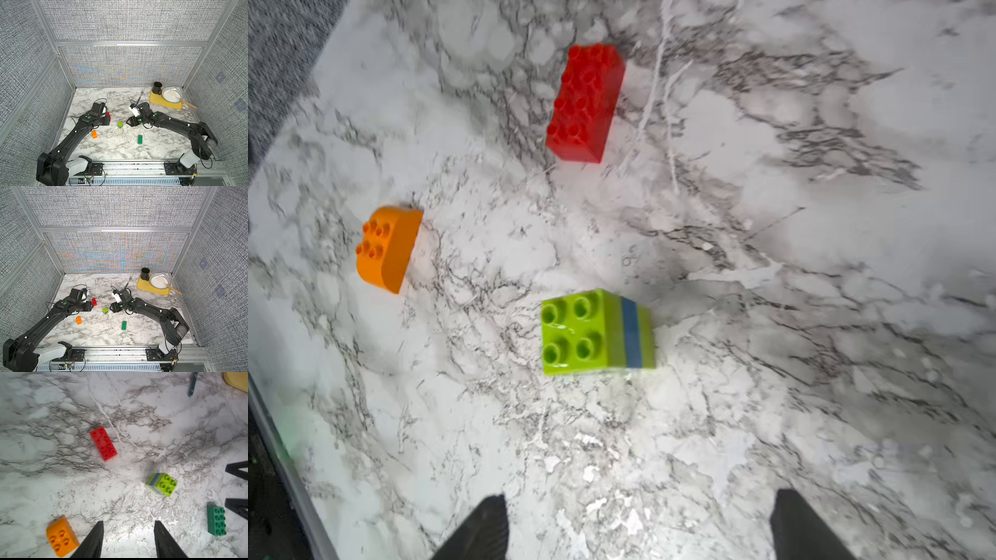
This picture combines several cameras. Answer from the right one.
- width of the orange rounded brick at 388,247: 3.7 centimeters
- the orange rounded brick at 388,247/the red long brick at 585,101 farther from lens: the orange rounded brick
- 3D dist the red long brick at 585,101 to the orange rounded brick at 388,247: 18.1 centimeters
